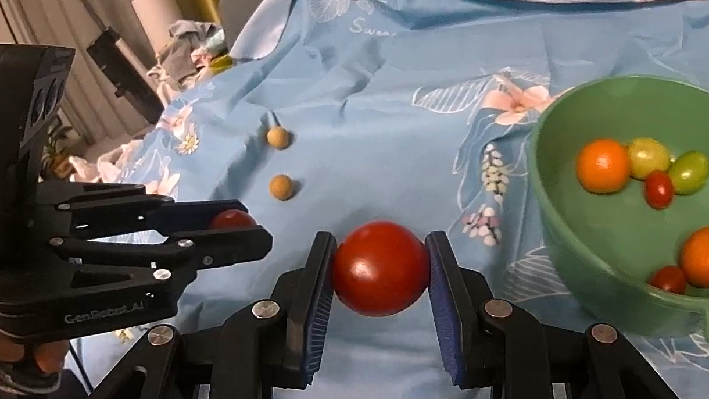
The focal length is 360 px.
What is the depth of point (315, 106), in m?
0.432
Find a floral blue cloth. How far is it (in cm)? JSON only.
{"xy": [410, 90], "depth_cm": 39.6}
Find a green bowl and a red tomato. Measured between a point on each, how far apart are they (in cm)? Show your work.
Green bowl: pixel (607, 242), depth ≈ 21.6 cm
Red tomato: pixel (381, 263), depth ≈ 10.2 cm
Gap across the image ≈ 16.7 cm
Depth gap = 21.6 − 10.2 = 11.4 cm
Distance = √(gap across the image² + depth gap²) = √(16.7² + 11.4²) = 20.2 cm
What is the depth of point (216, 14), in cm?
118.9
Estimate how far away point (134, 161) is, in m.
0.520
